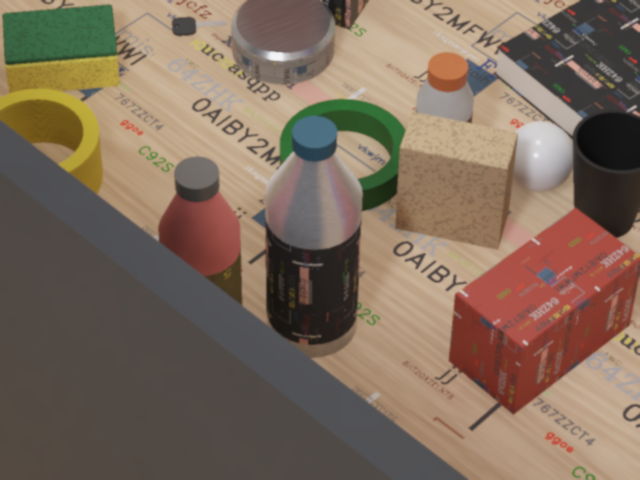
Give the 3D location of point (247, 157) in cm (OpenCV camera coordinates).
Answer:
(-5.7, -6.5, 161.4)

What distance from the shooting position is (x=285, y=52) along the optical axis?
64.71 inches

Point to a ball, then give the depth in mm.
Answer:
(542, 157), 1552 mm

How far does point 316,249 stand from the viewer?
4.567ft

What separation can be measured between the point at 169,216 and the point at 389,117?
0.294 meters

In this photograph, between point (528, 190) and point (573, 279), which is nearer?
point (573, 279)

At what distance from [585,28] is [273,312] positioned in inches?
15.60

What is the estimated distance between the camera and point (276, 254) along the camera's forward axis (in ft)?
4.637

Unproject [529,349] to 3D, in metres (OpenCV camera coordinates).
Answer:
(0.143, 0.075, 1.400)

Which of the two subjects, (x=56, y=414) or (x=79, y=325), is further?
(x=56, y=414)

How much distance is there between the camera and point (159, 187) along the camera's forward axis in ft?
5.219

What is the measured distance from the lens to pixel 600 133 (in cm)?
154.6

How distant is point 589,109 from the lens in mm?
1611

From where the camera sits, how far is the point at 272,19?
5.478 ft

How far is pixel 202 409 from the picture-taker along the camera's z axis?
849 mm

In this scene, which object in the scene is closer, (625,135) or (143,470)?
(143,470)

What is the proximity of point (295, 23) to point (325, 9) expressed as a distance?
3.0cm

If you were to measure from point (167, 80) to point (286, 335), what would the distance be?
300 mm
